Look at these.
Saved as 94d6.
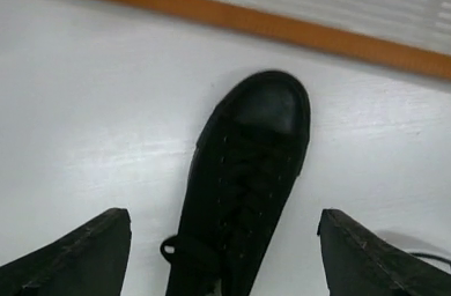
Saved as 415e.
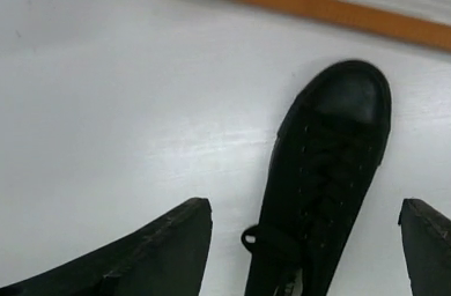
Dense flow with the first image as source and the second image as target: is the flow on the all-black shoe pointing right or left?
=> Right.
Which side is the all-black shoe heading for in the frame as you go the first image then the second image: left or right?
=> Right.
